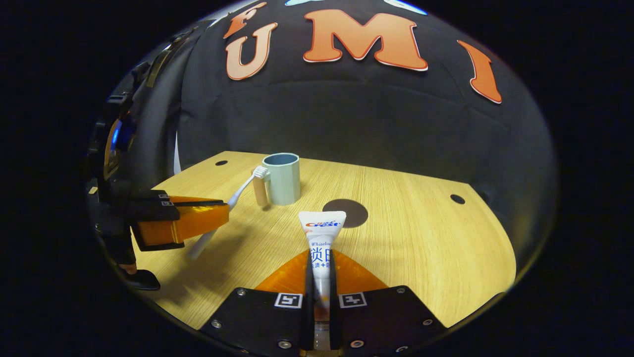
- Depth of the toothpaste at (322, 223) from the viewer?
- Looks like 6.7 inches.
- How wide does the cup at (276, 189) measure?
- I'd say 3.4 inches.
